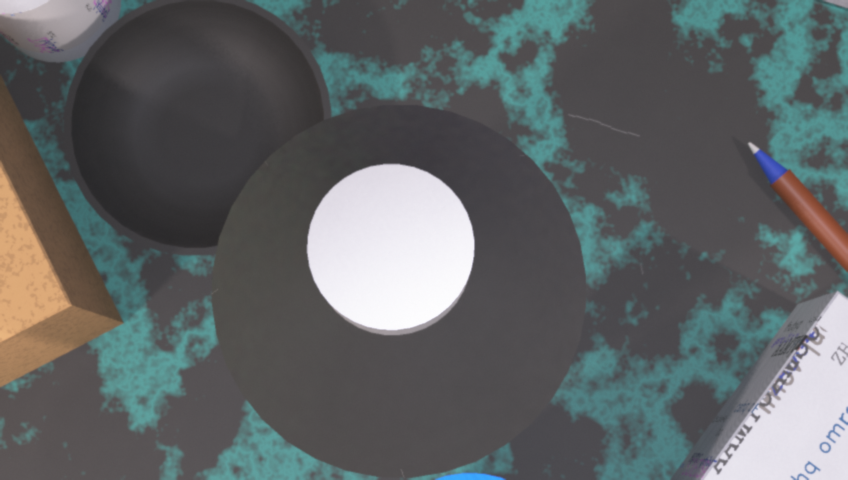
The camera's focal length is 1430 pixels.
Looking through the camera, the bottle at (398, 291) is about 26 cm away.
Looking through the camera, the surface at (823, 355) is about 51 cm away.
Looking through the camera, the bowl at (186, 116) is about 57 cm away.
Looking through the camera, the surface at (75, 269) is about 52 cm away.
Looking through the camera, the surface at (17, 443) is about 56 cm away.
